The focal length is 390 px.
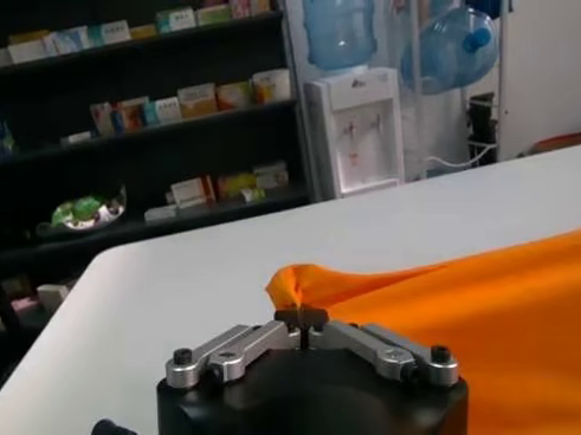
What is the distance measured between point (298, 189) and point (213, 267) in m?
1.270

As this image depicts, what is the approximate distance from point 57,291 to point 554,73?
8.430 ft

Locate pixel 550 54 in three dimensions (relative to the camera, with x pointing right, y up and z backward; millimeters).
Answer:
(1247, 779, -1886)

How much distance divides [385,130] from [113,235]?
118.6 centimetres

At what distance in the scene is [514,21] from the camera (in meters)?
1.803

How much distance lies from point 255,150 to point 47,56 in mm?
882

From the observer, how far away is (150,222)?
1625 millimetres

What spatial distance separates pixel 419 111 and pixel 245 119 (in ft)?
2.735

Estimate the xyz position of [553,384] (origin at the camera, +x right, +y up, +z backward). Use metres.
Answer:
(0.157, -0.100, -0.234)

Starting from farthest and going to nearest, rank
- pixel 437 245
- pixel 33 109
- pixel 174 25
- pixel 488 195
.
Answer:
pixel 33 109 > pixel 174 25 > pixel 488 195 > pixel 437 245

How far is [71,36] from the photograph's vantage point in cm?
138.6

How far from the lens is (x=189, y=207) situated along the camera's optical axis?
174.1 cm

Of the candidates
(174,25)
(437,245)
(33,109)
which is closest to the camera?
(437,245)

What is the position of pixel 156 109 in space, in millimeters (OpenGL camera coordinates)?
(-564, 455, -1622)

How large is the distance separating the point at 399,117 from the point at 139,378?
1.415 meters

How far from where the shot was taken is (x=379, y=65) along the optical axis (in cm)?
175.9

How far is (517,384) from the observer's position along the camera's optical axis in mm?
236

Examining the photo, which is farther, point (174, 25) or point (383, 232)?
point (174, 25)

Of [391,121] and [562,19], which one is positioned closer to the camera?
[391,121]

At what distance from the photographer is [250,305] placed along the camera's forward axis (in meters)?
0.378

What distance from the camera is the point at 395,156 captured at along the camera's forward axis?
158.0 cm

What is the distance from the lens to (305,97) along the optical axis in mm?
1623

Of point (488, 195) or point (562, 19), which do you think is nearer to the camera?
point (488, 195)
